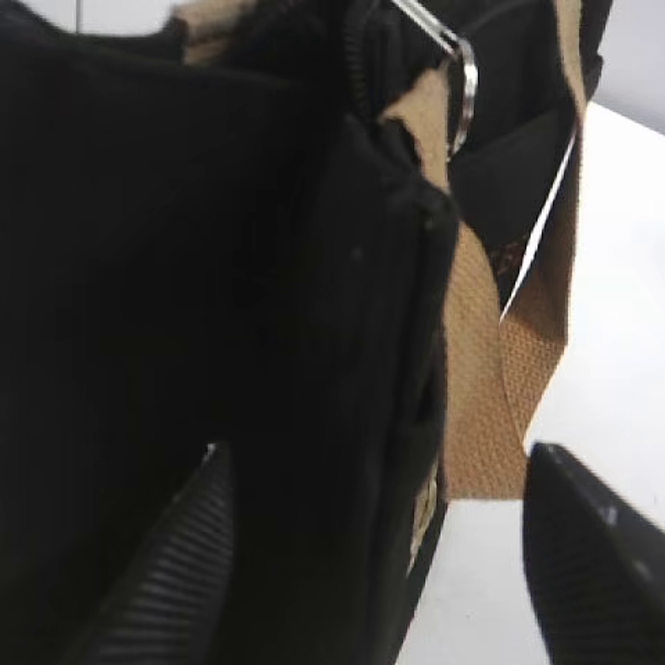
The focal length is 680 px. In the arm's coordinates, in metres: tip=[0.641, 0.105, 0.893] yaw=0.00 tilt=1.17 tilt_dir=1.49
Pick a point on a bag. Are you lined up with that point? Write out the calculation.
Bag: pixel (222, 471)
Where the gripper would land if lowered straight down: below the picture
Error right in the picture ≈ -0.028 m
Error up in the picture ≈ -0.004 m
Picture right, in the arm's axes = (cos(yaw), sin(yaw)) = (cos(0.00), sin(0.00)) = (1.000, 0.000)
Picture up, in the arm's axes = (-sin(yaw), cos(yaw)) = (0.000, 1.000)
Move = error right × picture right + error up × picture up = -0.028 × (1.000, 0.000) + (-0.004) × (0.000, 1.000) = (-0.028, -0.004) m
New position = tip + move = (0.641, 0.105) + (-0.028, -0.004) = (0.613, 0.101) m
Length of the move = √((-0.028)² + (-0.004)²) = 0.028 m
Lined up (within 0.02 m)? 0.028 ≥ 0.02, so no
